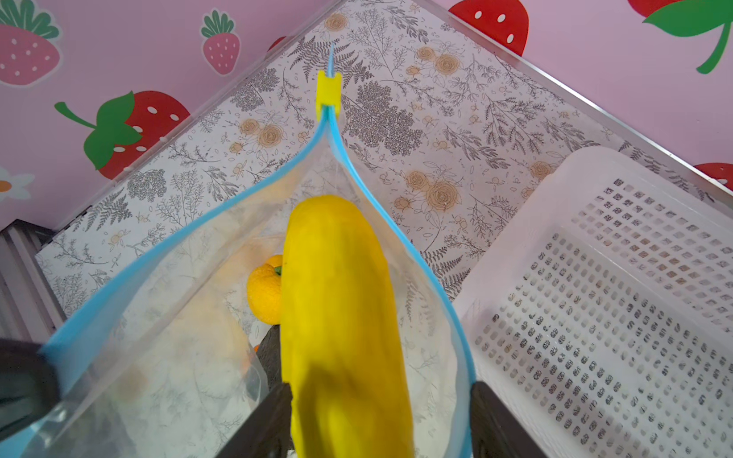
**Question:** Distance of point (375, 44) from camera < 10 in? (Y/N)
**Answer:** N

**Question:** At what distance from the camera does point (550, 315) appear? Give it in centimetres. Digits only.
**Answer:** 34.5

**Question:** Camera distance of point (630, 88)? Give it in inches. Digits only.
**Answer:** 15.6

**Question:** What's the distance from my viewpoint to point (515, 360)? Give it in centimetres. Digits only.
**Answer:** 33.6

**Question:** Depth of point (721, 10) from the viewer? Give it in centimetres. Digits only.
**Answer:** 29.4

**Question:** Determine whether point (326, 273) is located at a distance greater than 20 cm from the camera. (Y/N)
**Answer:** N

